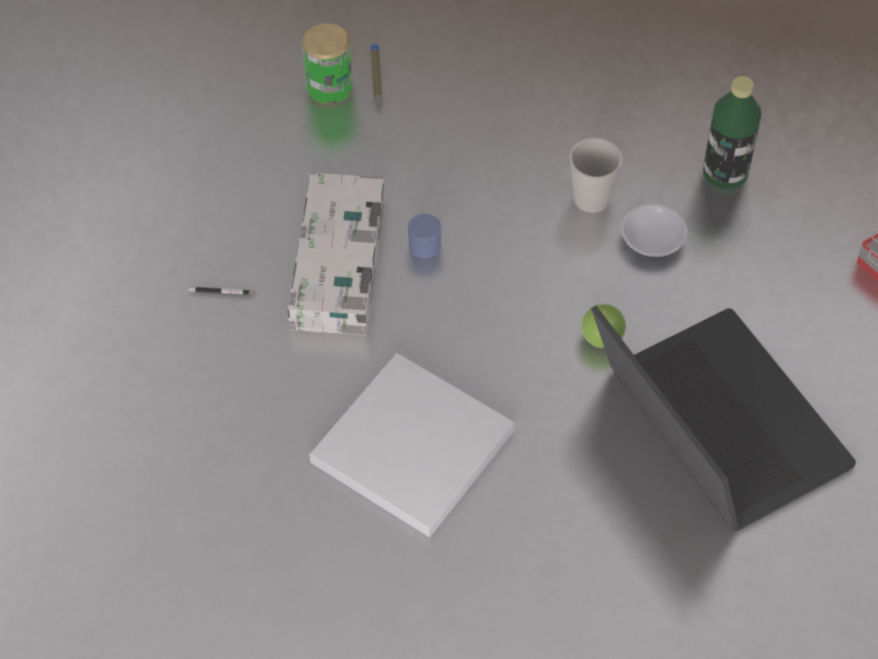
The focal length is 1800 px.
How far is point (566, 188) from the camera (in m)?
2.727
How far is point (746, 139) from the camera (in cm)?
263.3
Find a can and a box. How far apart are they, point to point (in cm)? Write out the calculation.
Can: at (327, 63), depth ≈ 274.3 cm
Box: at (337, 254), depth ≈ 259.5 cm
Offset across the image ≈ 29.8 cm
Depth offset = 274.3 - 259.5 = 14.8 cm
Straight-line distance = √(offset across the image² + depth offset²) = √(29.8² + 14.8²) = 33.3 cm
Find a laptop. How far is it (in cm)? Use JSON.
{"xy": [730, 415], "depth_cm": 248.3}
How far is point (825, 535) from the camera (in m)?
2.393
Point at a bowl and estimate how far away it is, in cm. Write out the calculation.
Location: (654, 230)
Opposite edges: (622, 230), (686, 230)
Size in the image = 686 - 622 = 64 px
Physical size ≈ 9.5 cm
Depth = focal length · physical size / size in the image = 1800 · 9.5 / 64 = 267.2 cm
